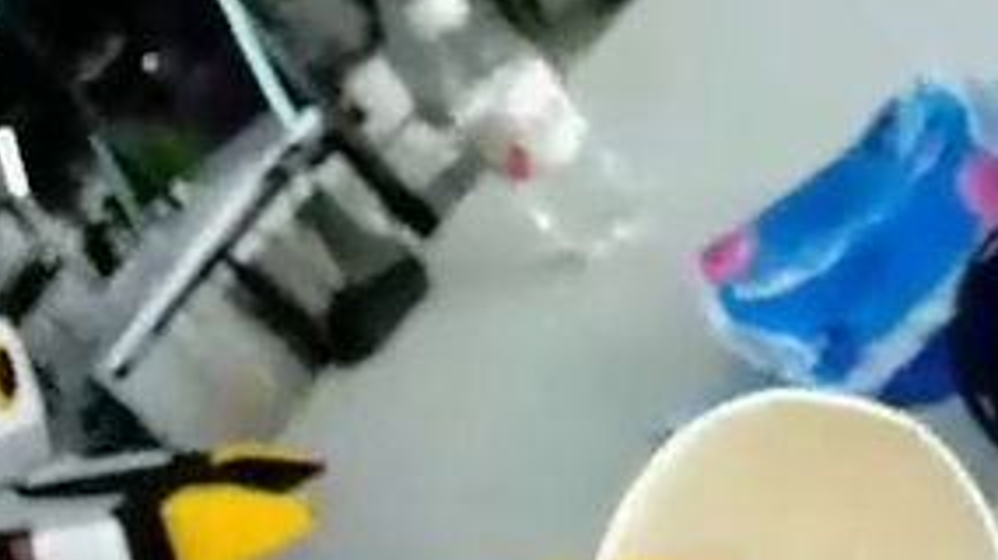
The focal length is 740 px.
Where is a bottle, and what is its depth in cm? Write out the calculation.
Location: (516, 113)
Endpoints: (478, 152), (561, 82)
Size in the image = sqrt((561 - 478)**2 + (152 - 82)**2) = 109 px
Actual size ~ 5.8 cm
Depth = focal length * actual size / size in the image = 740 * 5.8 / 109 = 39.4 cm
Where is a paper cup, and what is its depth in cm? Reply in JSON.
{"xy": [821, 498], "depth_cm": 11.7}
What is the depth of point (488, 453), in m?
0.351
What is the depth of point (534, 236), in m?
0.506
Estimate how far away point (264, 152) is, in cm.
55.6
